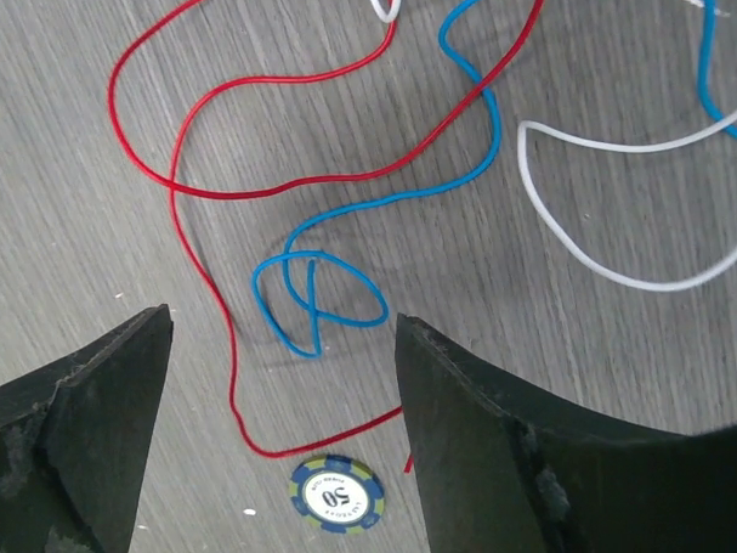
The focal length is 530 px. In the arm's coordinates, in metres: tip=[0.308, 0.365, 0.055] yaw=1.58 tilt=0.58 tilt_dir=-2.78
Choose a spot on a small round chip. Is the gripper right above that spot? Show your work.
Small round chip: at (335, 486)
Where the gripper would land: (307, 272)
Error right in the image: about 0.013 m
Error up in the image: about -0.093 m
Image right, in the arm's axes = (cos(yaw), sin(yaw)) = (cos(1.58), sin(1.58)) = (-0.009, 1.000)
Image up, in the arm's axes = (-sin(yaw), cos(yaw)) = (-1.000, -0.009)
Move = error right * image right + error up * image up = 0.013 * (-0.009, 1.000) + (-0.093) * (-1.000, -0.009) = (0.093, 0.014) m
Target = tip + move = (0.308, 0.365) + (0.093, 0.014) = (0.401, 0.379) m
Length of the move = sqrt(0.093^2 + 0.014^2) = 0.094 m
Lined up (within 0.02 m)? 0.094 >= 0.02, so no
